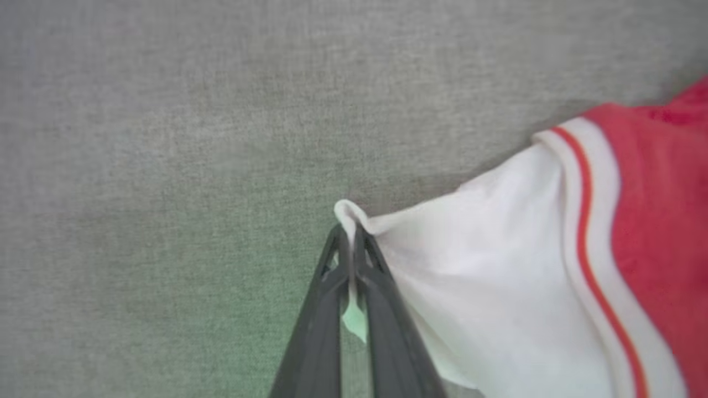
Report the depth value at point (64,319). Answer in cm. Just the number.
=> 11.1
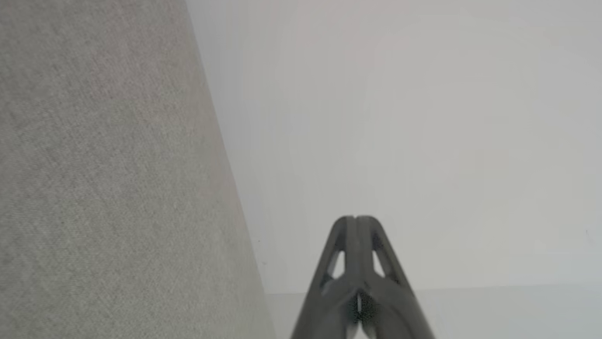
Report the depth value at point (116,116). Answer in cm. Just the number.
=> 22.6
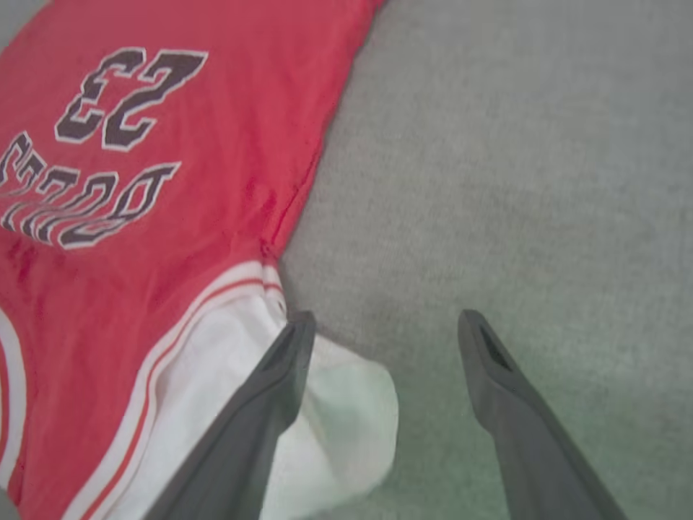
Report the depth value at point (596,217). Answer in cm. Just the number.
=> 14.1
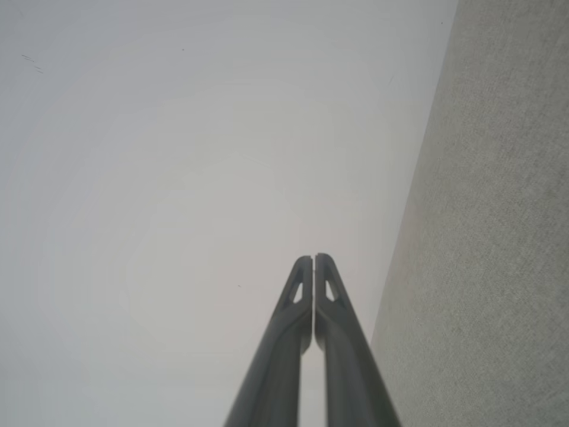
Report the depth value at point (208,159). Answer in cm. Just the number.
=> 58.8
